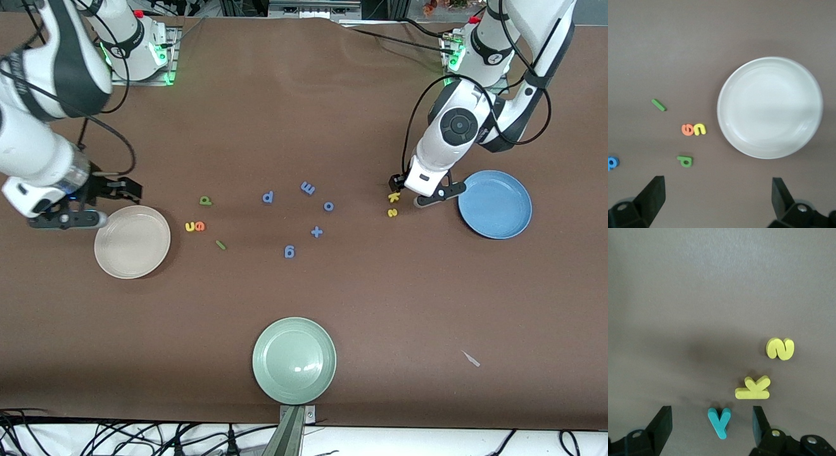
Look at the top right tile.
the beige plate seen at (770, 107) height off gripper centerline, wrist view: 5.0 cm up
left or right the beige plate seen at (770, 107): right
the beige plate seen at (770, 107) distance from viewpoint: 37.2 cm
